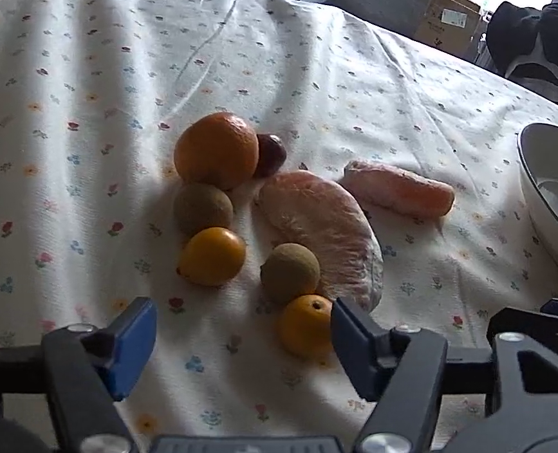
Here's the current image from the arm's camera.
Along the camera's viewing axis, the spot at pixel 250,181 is 259 millimeters out.
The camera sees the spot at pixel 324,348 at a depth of 188 millimeters.
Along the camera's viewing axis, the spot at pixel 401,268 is 249 millimeters out.
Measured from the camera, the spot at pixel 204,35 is 372 millimeters away.
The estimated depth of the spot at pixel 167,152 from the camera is 253 millimeters.
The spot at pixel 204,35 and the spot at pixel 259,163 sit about 178 millimeters from each other.
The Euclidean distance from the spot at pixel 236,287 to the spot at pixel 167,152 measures 90 millimeters.
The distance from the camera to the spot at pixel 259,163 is 256 millimeters.
